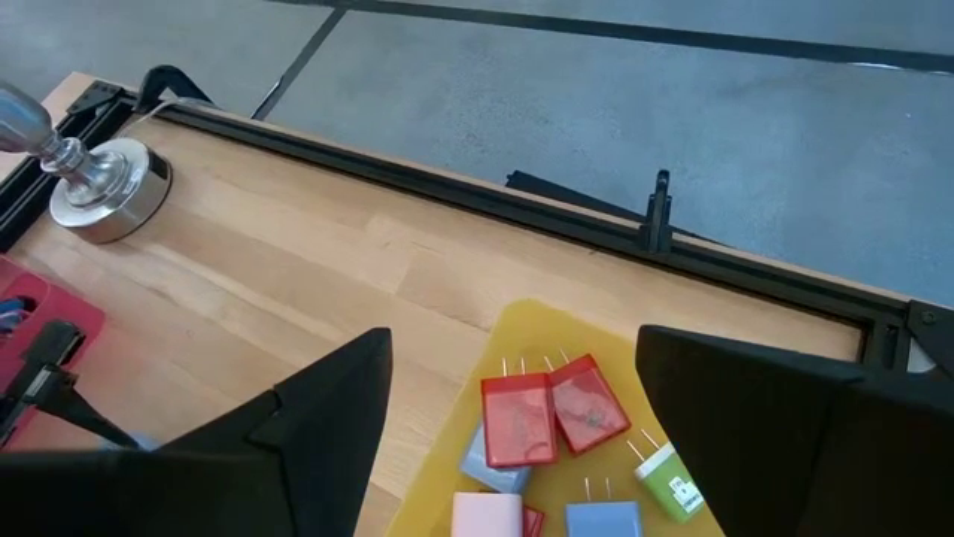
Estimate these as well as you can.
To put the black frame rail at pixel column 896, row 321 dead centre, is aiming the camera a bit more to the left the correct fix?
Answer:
No.
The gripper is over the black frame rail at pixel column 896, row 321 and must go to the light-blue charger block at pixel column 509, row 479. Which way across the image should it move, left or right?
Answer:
Left.
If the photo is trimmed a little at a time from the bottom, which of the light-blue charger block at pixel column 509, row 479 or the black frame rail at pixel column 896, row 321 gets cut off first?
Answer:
The light-blue charger block.
